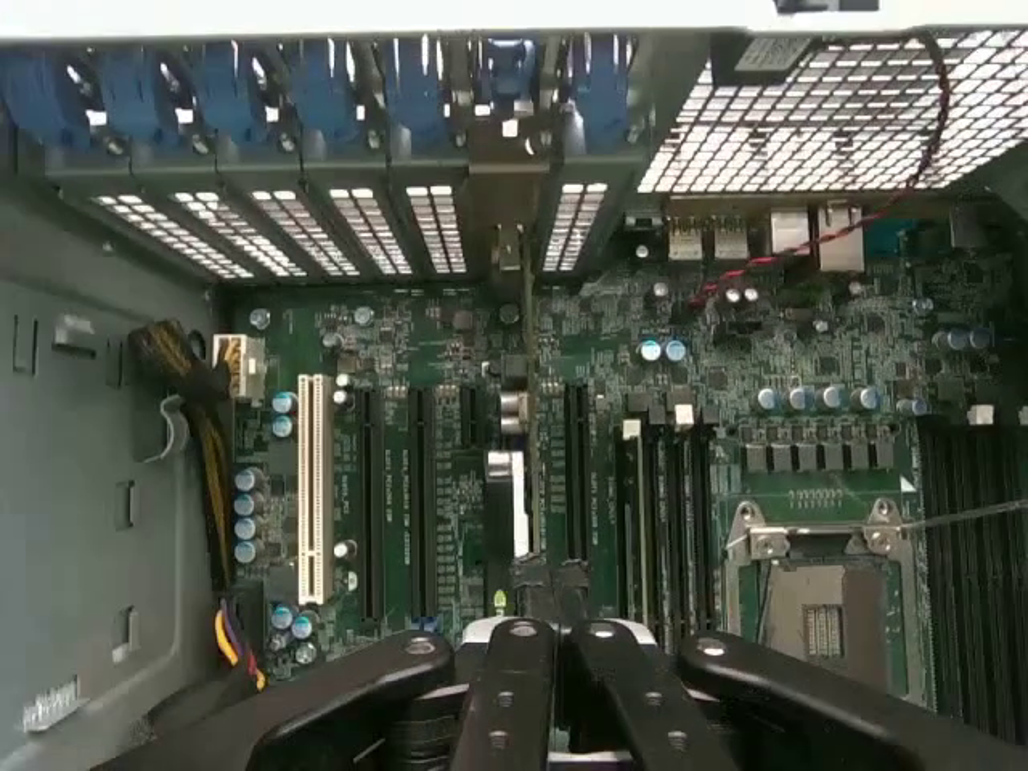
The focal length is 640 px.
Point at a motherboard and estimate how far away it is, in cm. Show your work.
Position in the image: (709, 458)
Edges: (236, 484), (920, 478)
Apparent size = √((920 − 236)² + (484 − 478)²) = 684 px
Real size ≈ 27.1 cm
Distance from the camera = focal length × real size ÷ apparent size = 640 × 27.1 ÷ 684 = 25.4 cm
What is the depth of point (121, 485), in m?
0.189
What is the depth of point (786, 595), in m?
0.246
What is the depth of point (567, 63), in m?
0.139
